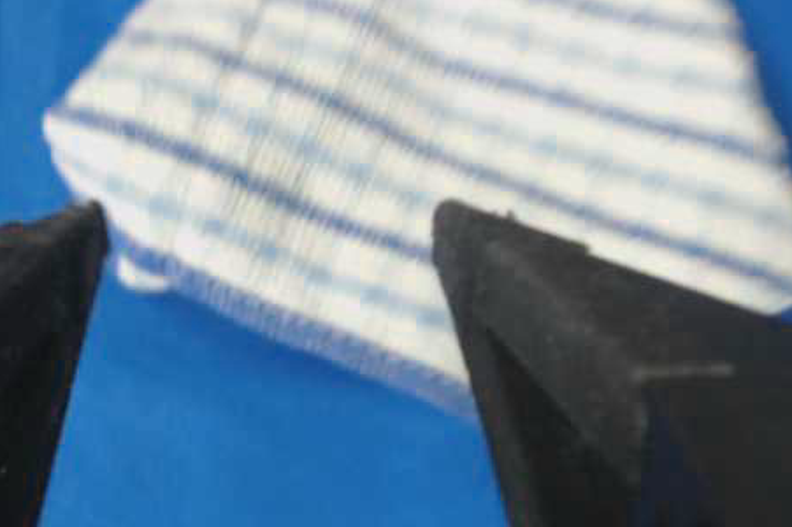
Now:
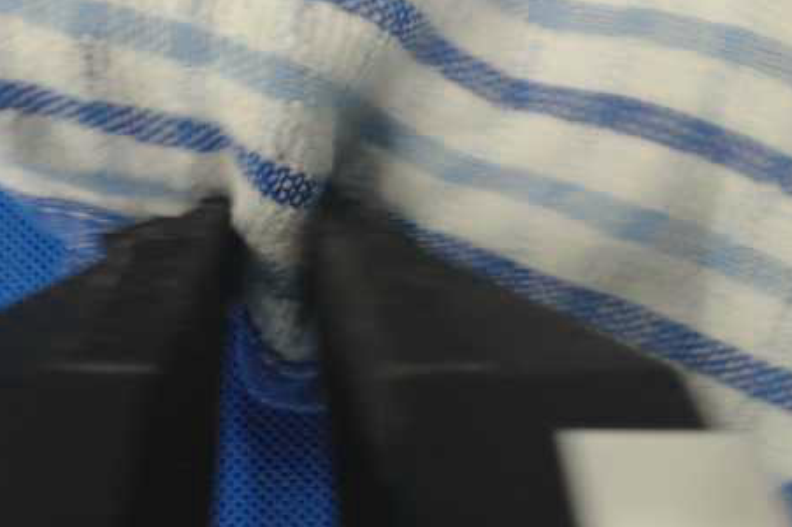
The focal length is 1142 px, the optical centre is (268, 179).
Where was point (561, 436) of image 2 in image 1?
on the gripper
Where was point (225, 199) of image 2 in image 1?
moved
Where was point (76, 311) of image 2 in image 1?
on the gripper
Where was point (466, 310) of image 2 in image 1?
on the gripper
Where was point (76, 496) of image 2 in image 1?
on the gripper
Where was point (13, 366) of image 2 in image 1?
on the gripper
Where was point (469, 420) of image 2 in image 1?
on the gripper
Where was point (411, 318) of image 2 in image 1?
on the gripper
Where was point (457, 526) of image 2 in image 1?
on the gripper
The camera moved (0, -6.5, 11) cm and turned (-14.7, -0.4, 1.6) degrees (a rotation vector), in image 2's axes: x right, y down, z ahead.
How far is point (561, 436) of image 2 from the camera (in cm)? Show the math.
In image 1: it moves with the camera, so can't triangulate
Estimated depth ≈ 7.9 cm
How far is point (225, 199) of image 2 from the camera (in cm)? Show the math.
In image 1: it moved, so can't triangulate
Estimated depth ≈ 14.0 cm
